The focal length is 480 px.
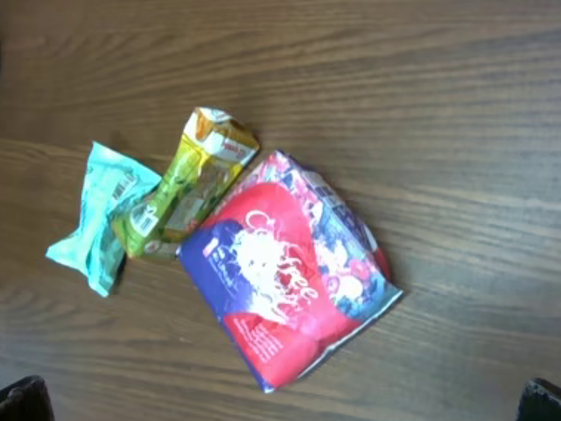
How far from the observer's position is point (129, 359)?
0.450 meters

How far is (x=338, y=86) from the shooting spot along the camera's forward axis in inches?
15.42

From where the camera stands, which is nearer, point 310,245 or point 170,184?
point 310,245

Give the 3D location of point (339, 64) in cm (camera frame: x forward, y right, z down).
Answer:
(39.4, 4.8, -11.8)

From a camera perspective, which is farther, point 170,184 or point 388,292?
point 170,184

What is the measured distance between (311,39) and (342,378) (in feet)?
0.907

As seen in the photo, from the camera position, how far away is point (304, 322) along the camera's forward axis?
320 millimetres

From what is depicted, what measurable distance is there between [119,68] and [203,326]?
27.8cm

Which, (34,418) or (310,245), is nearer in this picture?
(34,418)

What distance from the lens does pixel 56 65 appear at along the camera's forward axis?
541 millimetres

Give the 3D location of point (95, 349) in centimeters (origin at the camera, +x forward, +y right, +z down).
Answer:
(46.9, -18.3, 13.7)

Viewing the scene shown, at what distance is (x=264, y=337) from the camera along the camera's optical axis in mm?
330

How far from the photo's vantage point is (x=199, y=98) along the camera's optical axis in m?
0.450

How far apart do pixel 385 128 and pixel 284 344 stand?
17.9 cm

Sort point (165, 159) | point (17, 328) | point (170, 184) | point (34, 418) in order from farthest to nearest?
point (17, 328), point (165, 159), point (170, 184), point (34, 418)

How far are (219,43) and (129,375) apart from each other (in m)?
0.322

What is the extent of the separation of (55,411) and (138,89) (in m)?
0.339

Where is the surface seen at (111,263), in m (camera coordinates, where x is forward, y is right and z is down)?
(0.449, -0.159, 0.050)

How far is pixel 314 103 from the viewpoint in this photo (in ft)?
1.310

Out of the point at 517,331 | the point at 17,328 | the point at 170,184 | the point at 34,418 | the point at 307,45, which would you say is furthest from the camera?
the point at 17,328

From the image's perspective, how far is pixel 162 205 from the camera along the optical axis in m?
0.379

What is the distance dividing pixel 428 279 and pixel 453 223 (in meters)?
0.044

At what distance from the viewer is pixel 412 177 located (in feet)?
1.173
